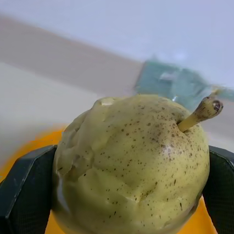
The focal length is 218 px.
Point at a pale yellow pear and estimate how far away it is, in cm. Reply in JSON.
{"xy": [130, 173], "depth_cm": 6.5}
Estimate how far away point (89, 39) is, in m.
0.474
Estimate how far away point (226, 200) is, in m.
0.073
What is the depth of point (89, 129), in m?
0.075
